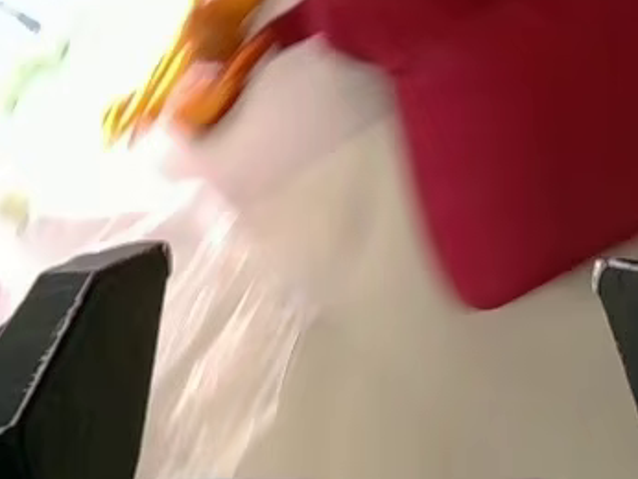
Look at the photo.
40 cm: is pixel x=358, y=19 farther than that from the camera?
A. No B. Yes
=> A. No
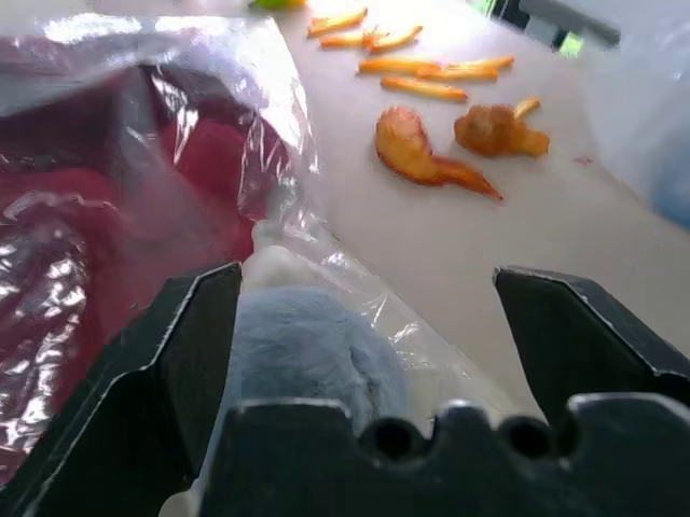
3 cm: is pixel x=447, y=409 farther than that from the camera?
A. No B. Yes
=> B. Yes
